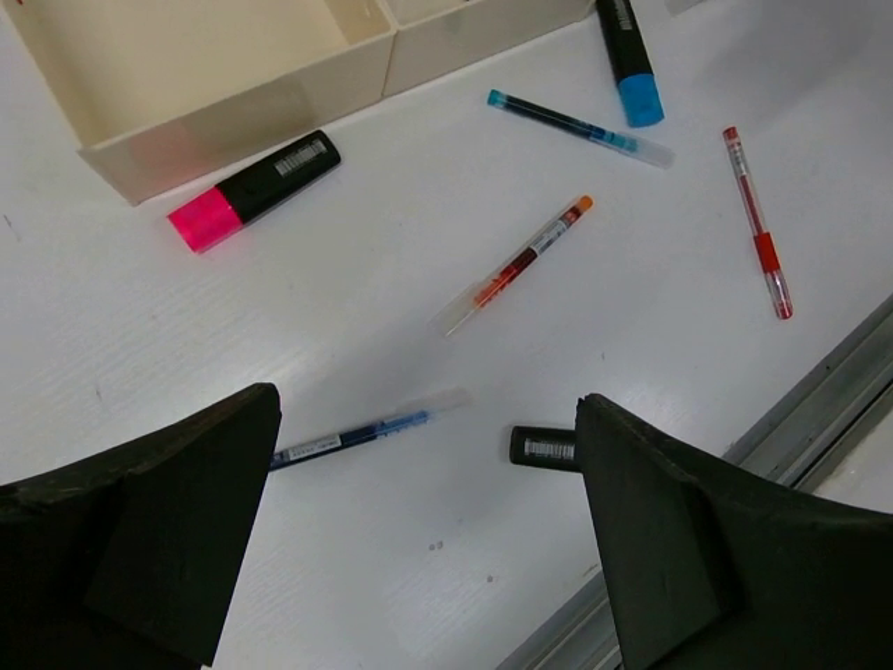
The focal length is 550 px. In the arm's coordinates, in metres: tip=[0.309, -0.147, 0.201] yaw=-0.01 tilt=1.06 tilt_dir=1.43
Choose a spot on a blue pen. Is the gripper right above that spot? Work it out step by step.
Blue pen: at (348, 436)
Spot straight below the gripper: (366, 415)
Error right in the image ≈ -0.011 m
Error up in the image ≈ -0.013 m
Image right, in the arm's axes = (cos(yaw), sin(yaw)) = (cos(-0.01), sin(-0.01)) = (1.000, -0.010)
Image up, in the arm's axes = (-sin(yaw), cos(yaw)) = (0.010, 1.000)
Move = error right × image right + error up × image up = -0.011 × (1.000, -0.010) + (-0.013) × (0.010, 1.000) = (-0.011, -0.013) m
Target = tip + move = (0.309, -0.147) + (-0.011, -0.013) = (0.298, -0.160) m
Distance to move = √((-0.011)² + (-0.013)²) = 0.017 m
Lined up (within 0.02 m)? 0.017 < 0.02, so yes
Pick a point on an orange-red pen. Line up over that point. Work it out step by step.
Orange-red pen: at (523, 260)
Spot straight below the gripper: (366, 415)
Error right in the image ≈ 0.098 m
Error up in the image ≈ 0.101 m
Image right, in the arm's axes = (cos(yaw), sin(yaw)) = (cos(-0.01), sin(-0.01)) = (1.000, -0.010)
Image up, in the arm's axes = (-sin(yaw), cos(yaw)) = (0.010, 1.000)
Move = error right × image right + error up × image up = 0.098 × (1.000, -0.010) + 0.101 × (0.010, 1.000) = (0.099, 0.100) m
Target = tip + move = (0.309, -0.147) + (0.099, 0.100) = (0.408, -0.047) m
Distance to move = √(0.099² + 0.100²) = 0.141 m
Lined up before moving (within 0.02 m)? 0.141 ≥ 0.02, so no
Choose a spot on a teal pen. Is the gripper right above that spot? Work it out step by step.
Teal pen: at (571, 124)
Spot straight below the gripper: (366, 415)
Error right in the image ≈ 0.133 m
Error up in the image ≈ 0.199 m
Image right, in the arm's axes = (cos(yaw), sin(yaw)) = (cos(-0.01), sin(-0.01)) = (1.000, -0.010)
Image up, in the arm's axes = (-sin(yaw), cos(yaw)) = (0.010, 1.000)
Move = error right × image right + error up × image up = 0.133 × (1.000, -0.010) + 0.199 × (0.010, 1.000) = (0.135, 0.198) m
Target = tip + move = (0.309, -0.147) + (0.135, 0.198) = (0.444, 0.051) m
Distance to move = √(0.135² + 0.198²) = 0.240 m
Lined up (within 0.02 m)? 0.240 ≥ 0.02, so no
